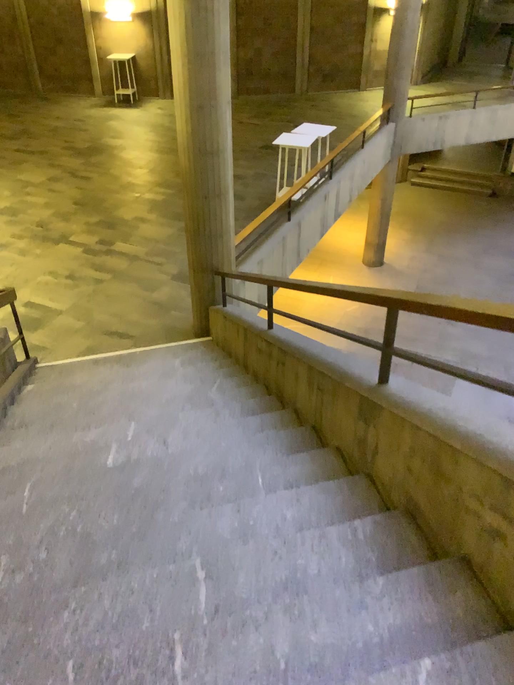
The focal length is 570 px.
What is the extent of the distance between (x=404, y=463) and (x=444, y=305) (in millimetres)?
668

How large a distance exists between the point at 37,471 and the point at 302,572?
1.77 metres

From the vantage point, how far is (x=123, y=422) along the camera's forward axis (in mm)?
3754

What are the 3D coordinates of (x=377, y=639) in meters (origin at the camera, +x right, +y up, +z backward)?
(0.34, -0.85, -1.59)

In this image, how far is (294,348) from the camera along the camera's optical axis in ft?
11.1

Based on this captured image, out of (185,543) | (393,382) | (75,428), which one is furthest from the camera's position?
(75,428)

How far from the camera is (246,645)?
1.57m

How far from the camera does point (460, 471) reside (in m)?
1.74

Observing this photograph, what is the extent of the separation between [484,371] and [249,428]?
1.77 m

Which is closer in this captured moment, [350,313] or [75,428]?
[350,313]

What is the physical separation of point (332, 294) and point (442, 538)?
114 centimetres

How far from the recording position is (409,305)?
2.01 metres

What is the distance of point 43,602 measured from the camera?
1905 mm

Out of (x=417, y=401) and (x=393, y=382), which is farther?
(x=393, y=382)

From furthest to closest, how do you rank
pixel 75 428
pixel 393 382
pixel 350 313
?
pixel 75 428 → pixel 350 313 → pixel 393 382

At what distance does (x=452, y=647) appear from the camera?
1547 millimetres

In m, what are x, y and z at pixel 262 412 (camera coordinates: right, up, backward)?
(0.04, -0.50, -3.66)

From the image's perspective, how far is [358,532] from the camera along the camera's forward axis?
2096 millimetres

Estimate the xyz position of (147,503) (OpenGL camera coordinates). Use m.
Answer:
(-0.49, -0.75, -2.54)

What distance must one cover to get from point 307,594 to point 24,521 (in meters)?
1.39

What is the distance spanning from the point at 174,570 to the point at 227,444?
1.19 metres

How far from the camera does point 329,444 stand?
294 cm
